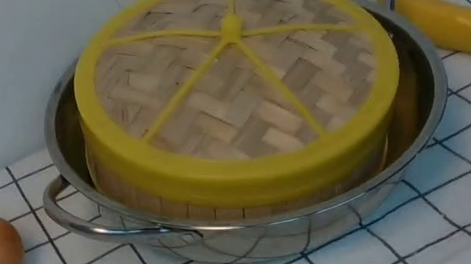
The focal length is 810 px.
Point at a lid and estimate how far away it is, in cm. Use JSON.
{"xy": [238, 74], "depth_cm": 52.2}
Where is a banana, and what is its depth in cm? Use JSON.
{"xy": [466, 29], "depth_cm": 65.0}
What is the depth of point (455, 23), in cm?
65.5
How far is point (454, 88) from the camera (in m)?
0.630
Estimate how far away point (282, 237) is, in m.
0.488
